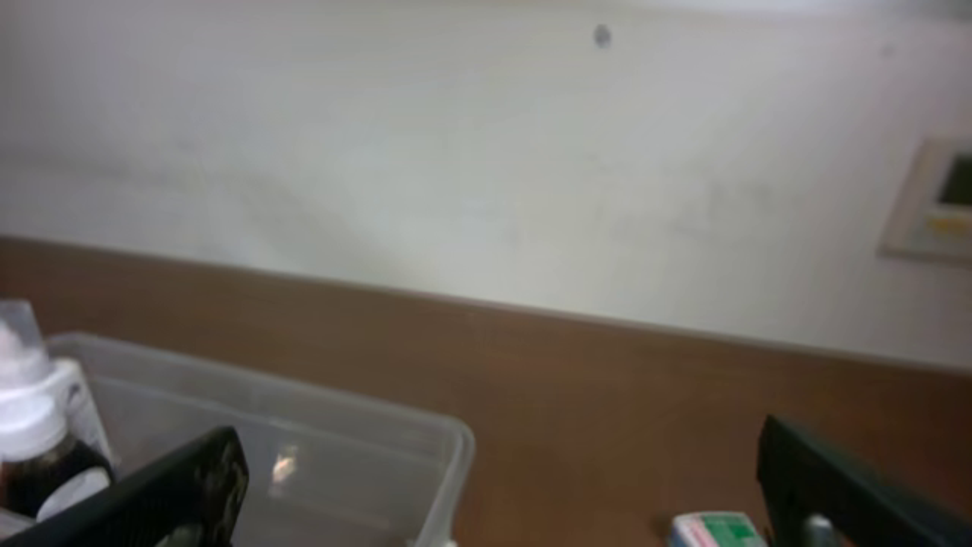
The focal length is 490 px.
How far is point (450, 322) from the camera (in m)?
0.625
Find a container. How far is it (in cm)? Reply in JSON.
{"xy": [359, 461], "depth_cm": 32.2}
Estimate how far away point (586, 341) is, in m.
0.605
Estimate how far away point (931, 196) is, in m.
0.541
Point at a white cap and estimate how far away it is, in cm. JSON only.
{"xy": [32, 418], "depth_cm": 25.8}
